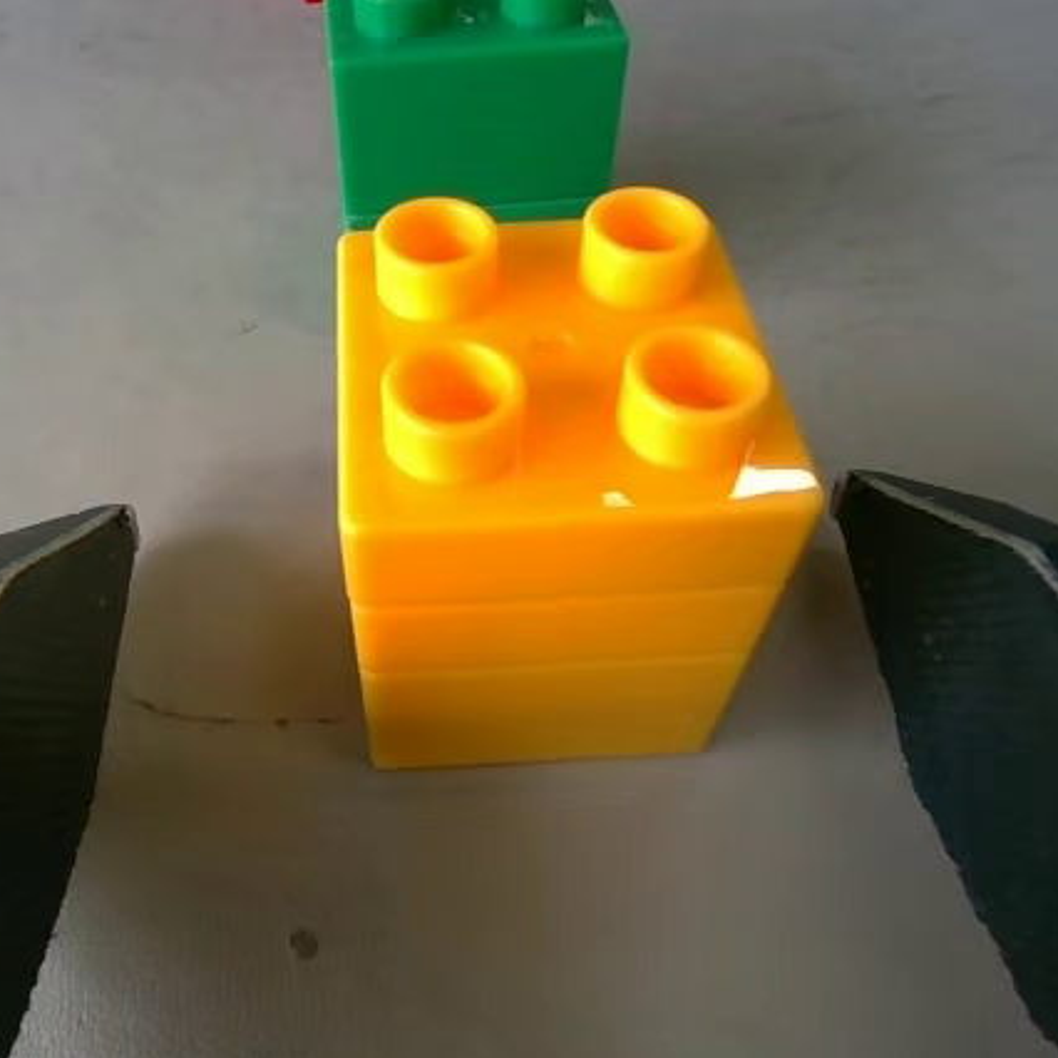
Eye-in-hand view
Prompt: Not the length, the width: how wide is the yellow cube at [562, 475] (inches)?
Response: ~1.3in

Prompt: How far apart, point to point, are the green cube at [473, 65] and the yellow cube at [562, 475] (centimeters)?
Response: ~5.7cm

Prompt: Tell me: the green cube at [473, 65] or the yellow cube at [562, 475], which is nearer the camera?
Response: The yellow cube

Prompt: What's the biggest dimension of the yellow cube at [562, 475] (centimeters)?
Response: ~4.7cm

